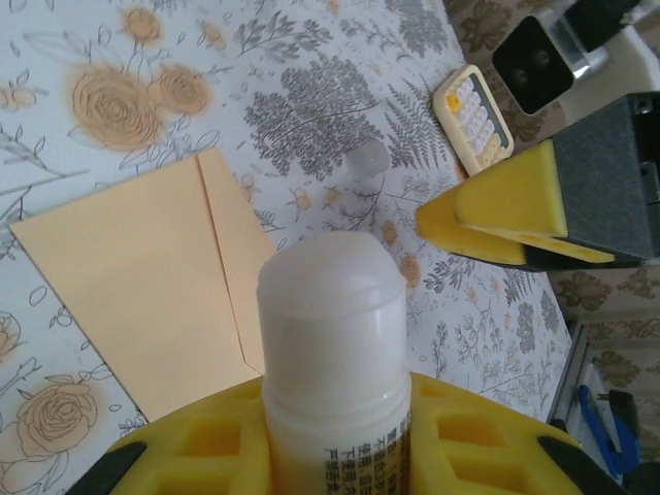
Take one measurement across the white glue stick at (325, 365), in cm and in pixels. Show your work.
True size ~ 2.2 cm
Edges: (265, 368), (407, 361)
Size in pixels = sqrt((407 - 265)**2 + (368 - 361)**2) = 142 px
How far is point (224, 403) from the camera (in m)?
0.077
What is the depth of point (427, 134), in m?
0.419
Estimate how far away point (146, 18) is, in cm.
22.3
